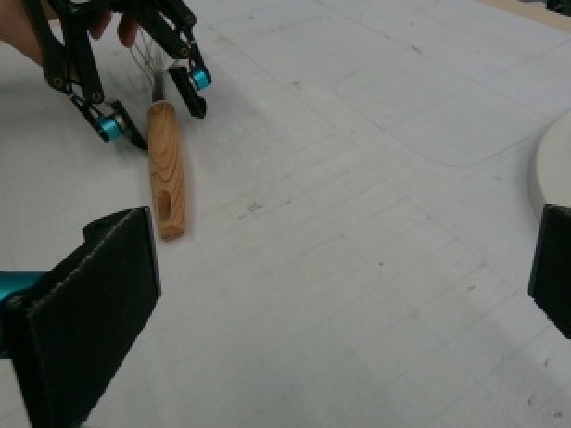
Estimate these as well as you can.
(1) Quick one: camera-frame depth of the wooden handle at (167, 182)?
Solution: It's 243 millimeters away.
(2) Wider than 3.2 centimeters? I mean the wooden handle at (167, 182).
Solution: no
